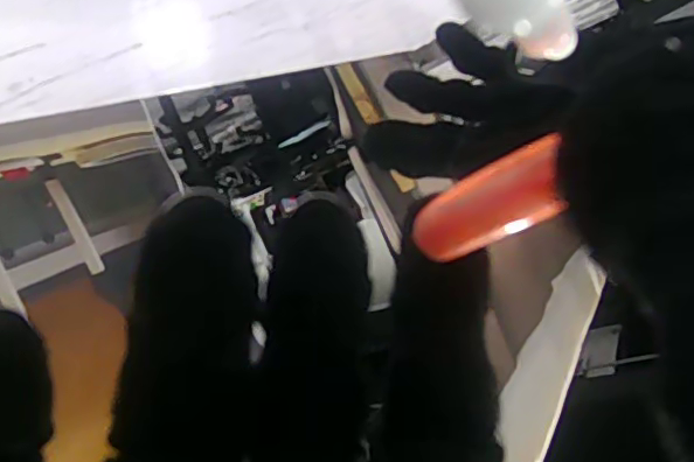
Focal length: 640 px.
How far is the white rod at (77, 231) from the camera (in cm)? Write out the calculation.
True size ≈ 13.2 cm
Edges: (50, 178), (99, 272)
Apparent size = √((99 - 50)² + (272 - 178)²) = 106 px
Distance = focal length × true size / apparent size = 640 × 13.2 / 106 = 79.7 cm
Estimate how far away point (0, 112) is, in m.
0.367
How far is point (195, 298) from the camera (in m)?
0.105
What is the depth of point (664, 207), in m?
0.063
